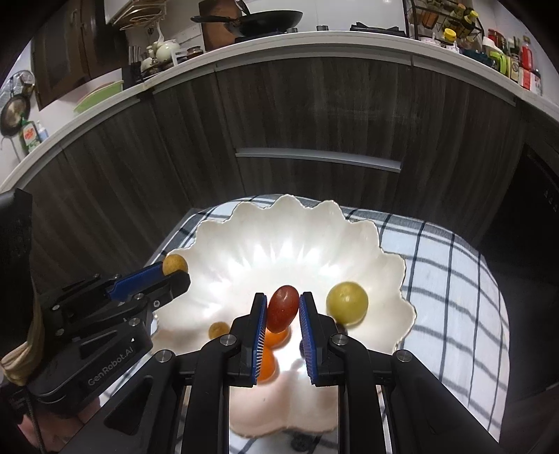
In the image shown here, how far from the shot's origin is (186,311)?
23.7 cm

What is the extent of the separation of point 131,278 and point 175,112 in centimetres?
82.1

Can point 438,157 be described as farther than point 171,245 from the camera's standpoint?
Yes

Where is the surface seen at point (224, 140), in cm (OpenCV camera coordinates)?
(-21.7, -37.6, 72.2)

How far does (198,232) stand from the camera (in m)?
0.275

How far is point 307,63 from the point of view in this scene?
1.417ft

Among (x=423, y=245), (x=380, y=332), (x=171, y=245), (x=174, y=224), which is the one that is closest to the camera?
(x=380, y=332)

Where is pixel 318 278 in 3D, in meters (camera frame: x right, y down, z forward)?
(0.047, 0.048, 0.277)

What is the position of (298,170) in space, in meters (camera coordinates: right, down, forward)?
(0.056, -0.246, 0.718)

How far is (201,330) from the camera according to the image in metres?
0.233

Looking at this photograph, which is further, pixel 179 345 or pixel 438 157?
pixel 438 157

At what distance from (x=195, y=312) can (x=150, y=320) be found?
6.12 inches

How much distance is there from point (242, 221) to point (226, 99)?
21.54 inches

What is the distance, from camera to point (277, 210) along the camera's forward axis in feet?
0.982

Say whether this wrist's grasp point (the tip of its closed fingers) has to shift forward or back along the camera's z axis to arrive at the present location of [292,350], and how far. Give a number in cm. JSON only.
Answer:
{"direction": "forward", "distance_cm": 8.7}

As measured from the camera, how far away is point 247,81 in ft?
1.706

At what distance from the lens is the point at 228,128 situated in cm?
67.7

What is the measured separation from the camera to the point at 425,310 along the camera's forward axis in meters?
0.222

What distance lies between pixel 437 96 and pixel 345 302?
1.902 feet

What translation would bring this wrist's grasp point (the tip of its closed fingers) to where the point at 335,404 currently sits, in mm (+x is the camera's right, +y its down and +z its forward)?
(45, 106, 15)

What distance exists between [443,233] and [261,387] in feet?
1.163

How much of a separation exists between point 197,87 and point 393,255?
779 mm

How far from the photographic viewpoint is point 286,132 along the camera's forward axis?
2.052ft

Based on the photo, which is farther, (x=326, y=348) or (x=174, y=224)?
(x=174, y=224)

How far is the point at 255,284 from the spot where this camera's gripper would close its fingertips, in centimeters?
15.9

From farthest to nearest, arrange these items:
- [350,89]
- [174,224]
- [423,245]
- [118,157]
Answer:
[174,224], [118,157], [350,89], [423,245]

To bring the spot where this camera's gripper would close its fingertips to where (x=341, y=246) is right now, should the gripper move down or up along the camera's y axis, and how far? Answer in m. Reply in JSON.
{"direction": "up", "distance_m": 0.030}
